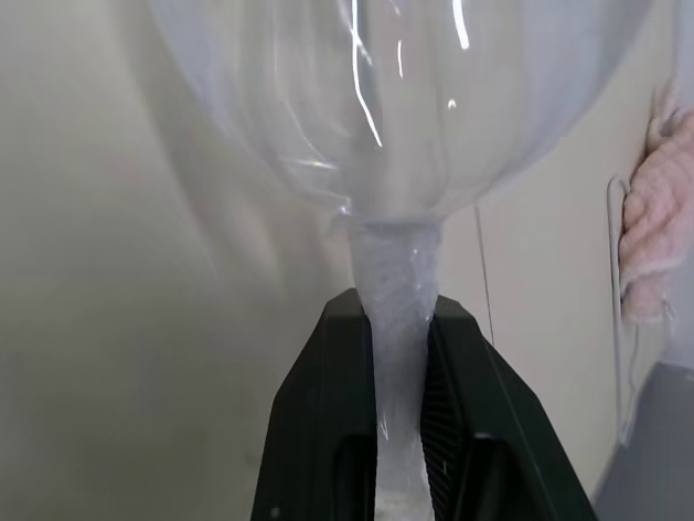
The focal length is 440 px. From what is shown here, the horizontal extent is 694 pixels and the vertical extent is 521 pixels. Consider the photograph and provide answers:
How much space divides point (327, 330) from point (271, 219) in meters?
0.050

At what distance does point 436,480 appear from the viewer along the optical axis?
0.230 feet

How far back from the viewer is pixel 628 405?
19.49 inches

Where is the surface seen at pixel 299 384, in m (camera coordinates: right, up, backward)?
(-0.007, -0.019, -0.065)

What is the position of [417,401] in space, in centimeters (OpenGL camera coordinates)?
(1.3, -2.5, -7.8)

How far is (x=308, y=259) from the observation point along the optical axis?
12.3 cm

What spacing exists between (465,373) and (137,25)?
9.3 cm

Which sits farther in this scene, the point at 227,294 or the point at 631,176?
the point at 631,176

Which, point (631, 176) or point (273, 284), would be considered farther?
point (631, 176)

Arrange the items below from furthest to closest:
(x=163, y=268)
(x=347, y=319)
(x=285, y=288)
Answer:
(x=285, y=288), (x=163, y=268), (x=347, y=319)

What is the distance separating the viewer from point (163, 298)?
0.315 ft

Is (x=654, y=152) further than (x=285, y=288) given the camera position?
Yes

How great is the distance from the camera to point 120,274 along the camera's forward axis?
90 mm

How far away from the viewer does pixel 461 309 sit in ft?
0.255

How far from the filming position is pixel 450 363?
6.7 cm

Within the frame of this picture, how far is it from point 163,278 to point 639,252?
389 mm

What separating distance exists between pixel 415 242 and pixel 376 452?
35 mm

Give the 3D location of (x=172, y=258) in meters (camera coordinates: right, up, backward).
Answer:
(-0.039, 0.000, -0.097)

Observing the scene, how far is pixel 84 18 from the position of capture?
82 mm

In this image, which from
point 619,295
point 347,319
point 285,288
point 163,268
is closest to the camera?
point 347,319

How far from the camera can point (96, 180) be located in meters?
0.086

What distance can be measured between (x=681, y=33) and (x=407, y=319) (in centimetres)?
53.5

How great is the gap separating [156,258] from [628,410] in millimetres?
572
